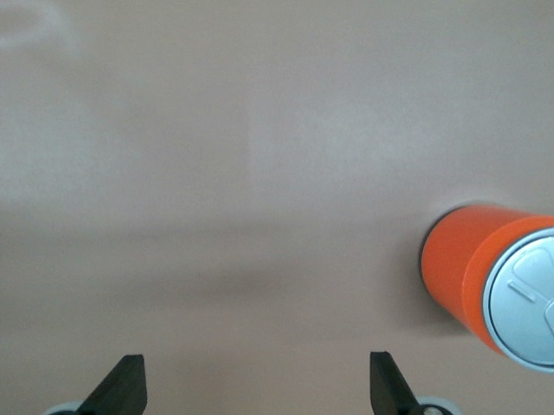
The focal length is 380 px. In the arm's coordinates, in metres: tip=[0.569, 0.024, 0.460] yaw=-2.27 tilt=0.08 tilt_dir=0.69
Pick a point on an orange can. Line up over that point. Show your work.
Orange can: pixel (512, 272)
Spot straight below the gripper: (297, 227)
Gap right in the image ~ 0.241 m
Gap up in the image ~ -0.027 m
Image right, in the arm's axes = (cos(yaw), sin(yaw)) = (cos(-2.27), sin(-2.27)) = (-0.644, -0.765)
Image up, in the arm's axes = (-sin(yaw), cos(yaw)) = (0.765, -0.644)
Move = gap right * image right + gap up * image up = 0.241 * (-0.644, -0.765) + (-0.027) * (0.765, -0.644) = (-0.176, -0.167) m
Target = tip + move = (0.569, 0.024) + (-0.176, -0.167) = (0.393, -0.143) m
Length of the move = sqrt((-0.176)**2 + (-0.167)**2) = 0.243 m
Lined up before the move (within 0.02 m)? 0.243 >= 0.02, so no
